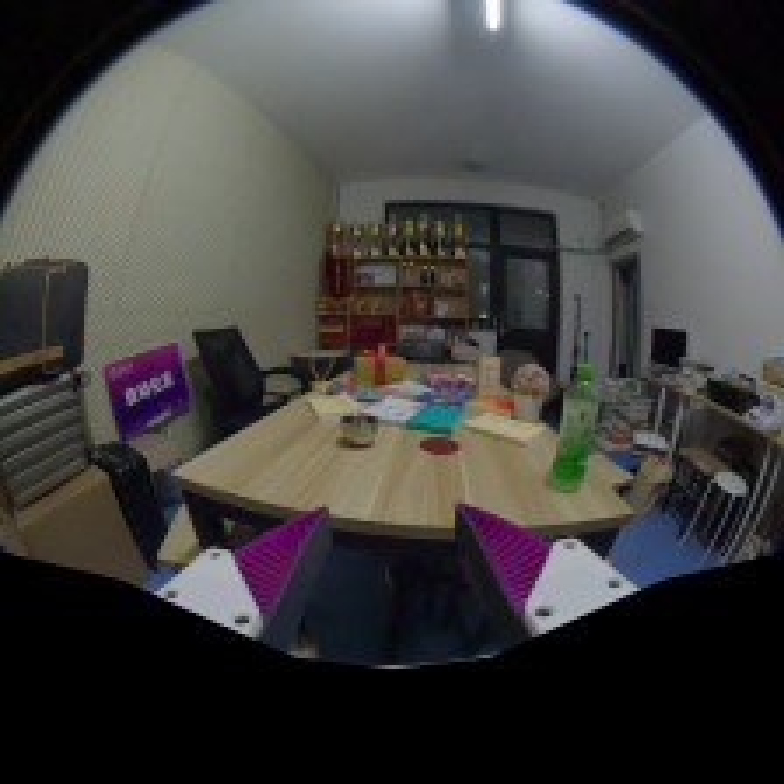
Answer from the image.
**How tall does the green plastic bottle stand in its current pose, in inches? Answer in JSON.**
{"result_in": 7.4}

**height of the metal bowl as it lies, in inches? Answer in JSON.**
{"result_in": 2.1}

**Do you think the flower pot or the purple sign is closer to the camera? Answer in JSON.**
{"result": "flower pot"}

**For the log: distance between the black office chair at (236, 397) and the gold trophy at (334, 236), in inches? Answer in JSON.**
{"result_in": 106.2}

